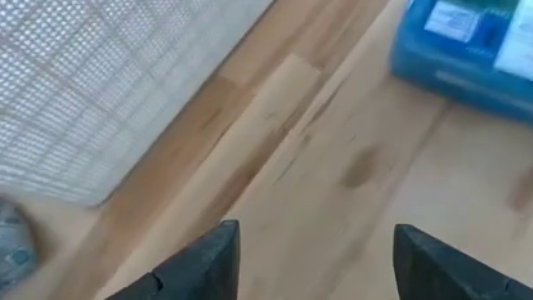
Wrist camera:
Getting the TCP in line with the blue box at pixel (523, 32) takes 6.1 in right and 1.9 in up.
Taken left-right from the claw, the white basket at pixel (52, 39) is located 5.1 in left.
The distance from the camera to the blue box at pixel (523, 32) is 11.4 in.
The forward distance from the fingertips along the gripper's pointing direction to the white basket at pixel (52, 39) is 4.9 in.
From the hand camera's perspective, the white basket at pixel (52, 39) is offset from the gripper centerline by 1.9 in up.
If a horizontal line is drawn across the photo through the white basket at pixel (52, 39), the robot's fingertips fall below it.
